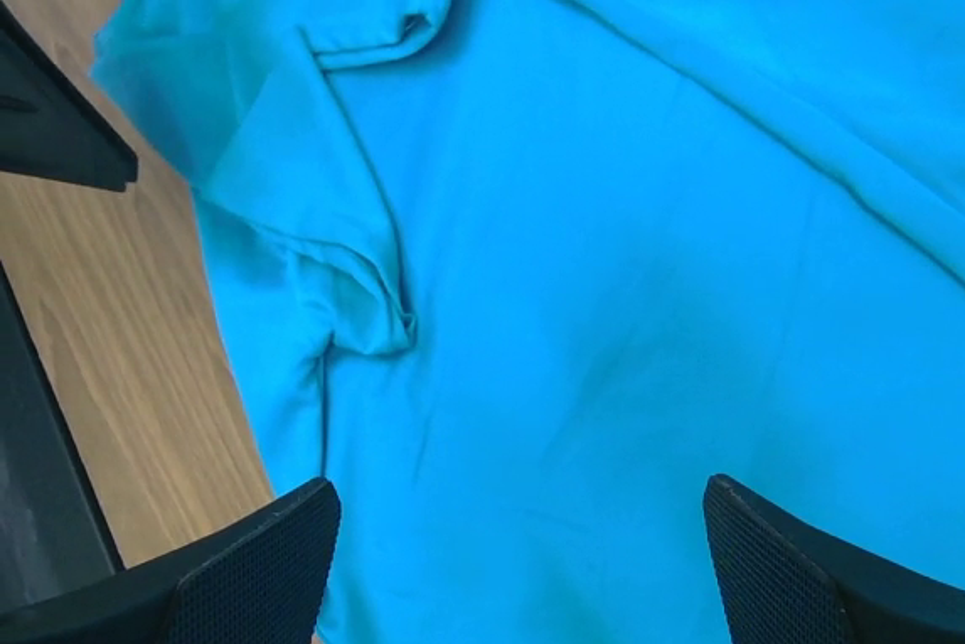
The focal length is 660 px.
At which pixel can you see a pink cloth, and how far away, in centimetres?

No pink cloth in view, so I can't say.

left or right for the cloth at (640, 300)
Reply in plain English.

The cloth at (640, 300) is positioned to the gripper's right.

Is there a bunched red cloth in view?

no

